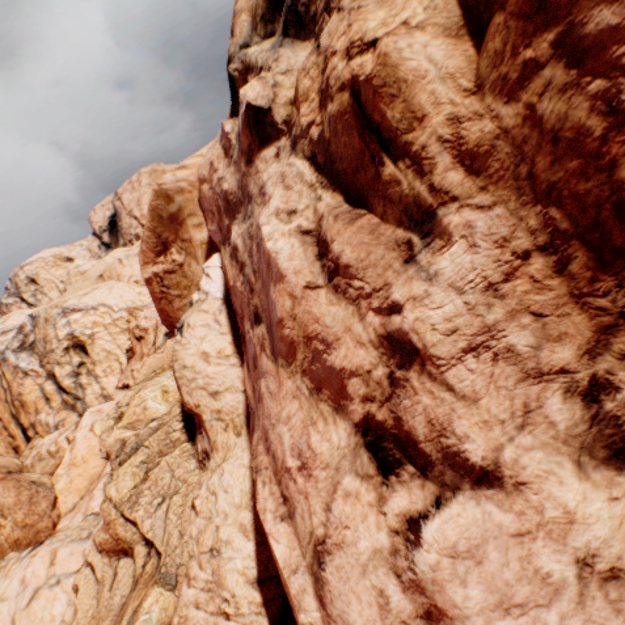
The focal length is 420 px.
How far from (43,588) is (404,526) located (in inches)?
456

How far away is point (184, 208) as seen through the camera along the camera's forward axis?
27.2 ft

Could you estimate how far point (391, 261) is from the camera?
8.90 feet

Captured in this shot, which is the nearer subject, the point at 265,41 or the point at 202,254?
the point at 265,41

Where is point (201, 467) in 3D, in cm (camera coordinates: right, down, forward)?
(-163, 229, 625)

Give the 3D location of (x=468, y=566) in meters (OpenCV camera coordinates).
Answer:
(0.80, 1.30, 2.04)

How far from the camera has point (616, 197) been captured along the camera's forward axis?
5.49 feet

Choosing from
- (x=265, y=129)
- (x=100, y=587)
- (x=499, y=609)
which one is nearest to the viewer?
(x=499, y=609)

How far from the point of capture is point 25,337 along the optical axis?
44552mm

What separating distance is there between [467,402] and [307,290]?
4.80 feet

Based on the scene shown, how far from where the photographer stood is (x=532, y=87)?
1963 millimetres

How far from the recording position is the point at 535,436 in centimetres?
200

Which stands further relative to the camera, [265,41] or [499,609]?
[265,41]

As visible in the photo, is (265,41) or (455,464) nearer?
(455,464)

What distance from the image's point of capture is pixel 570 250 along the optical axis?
1877mm

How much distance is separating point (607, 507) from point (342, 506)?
5.04 ft

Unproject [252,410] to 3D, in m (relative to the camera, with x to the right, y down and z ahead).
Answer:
(-0.64, 1.06, 4.54)

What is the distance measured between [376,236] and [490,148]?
0.92 m

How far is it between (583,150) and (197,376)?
510cm

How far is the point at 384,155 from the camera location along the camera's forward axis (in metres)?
2.84

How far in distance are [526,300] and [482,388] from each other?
1.66ft

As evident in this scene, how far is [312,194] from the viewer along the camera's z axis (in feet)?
11.8

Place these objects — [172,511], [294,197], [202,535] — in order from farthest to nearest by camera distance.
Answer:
[172,511]
[202,535]
[294,197]
